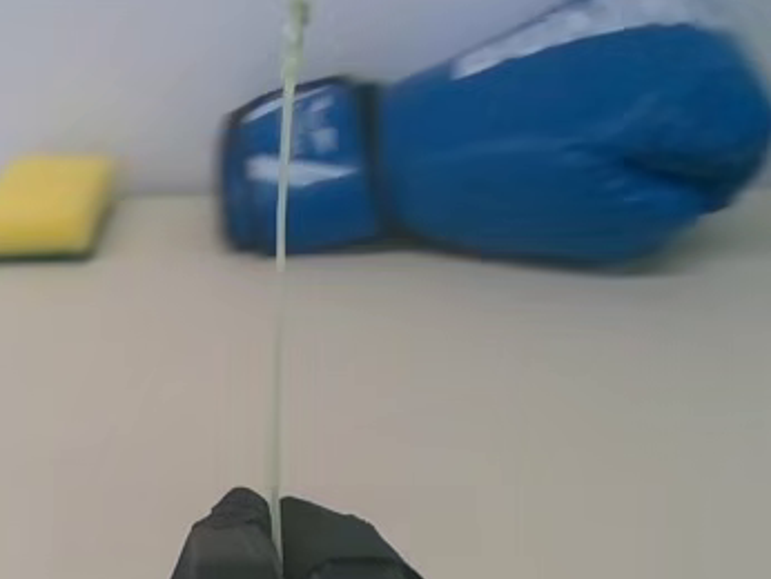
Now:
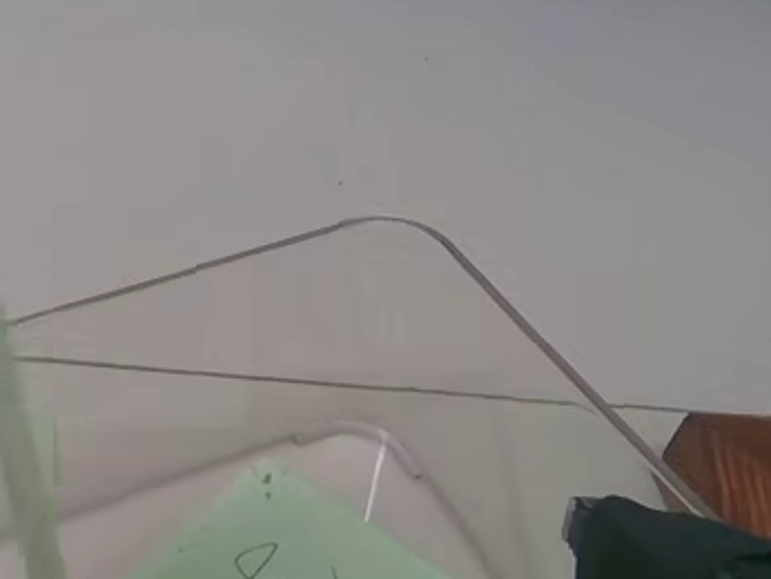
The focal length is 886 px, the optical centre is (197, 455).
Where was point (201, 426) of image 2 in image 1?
out of view
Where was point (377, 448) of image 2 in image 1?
out of view
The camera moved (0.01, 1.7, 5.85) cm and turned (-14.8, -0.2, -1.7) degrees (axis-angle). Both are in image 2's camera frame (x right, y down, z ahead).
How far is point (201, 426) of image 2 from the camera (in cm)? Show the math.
Same point in image 1: out of view, so can't triangulate
Depth by eye ≈ 20.2 cm
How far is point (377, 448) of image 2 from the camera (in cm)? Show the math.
Same point in image 1: out of view, so can't triangulate
Depth by eye ≈ 20.5 cm
